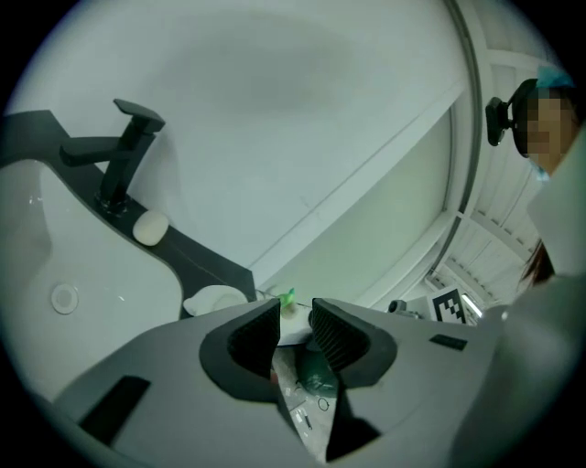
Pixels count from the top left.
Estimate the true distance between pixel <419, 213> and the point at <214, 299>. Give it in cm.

159.8

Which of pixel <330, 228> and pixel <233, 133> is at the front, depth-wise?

pixel <233, 133>

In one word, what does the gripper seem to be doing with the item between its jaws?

Holding

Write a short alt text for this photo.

A fisheye view from a gripper beside a white sink with a black tap.

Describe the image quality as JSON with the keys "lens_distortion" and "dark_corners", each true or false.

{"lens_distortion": true, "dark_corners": true}

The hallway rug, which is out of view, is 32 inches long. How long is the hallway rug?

32 inches long

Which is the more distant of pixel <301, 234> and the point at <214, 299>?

pixel <301, 234>

